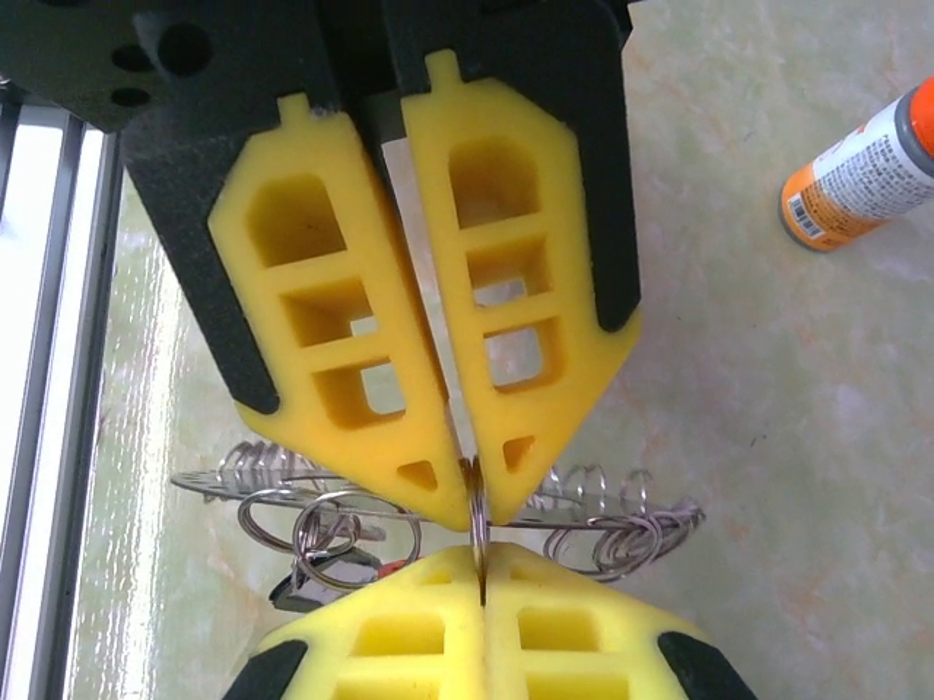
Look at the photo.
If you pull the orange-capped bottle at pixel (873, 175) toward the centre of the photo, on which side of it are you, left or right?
Left

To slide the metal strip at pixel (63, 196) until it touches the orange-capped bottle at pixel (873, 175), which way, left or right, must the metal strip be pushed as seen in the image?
Right

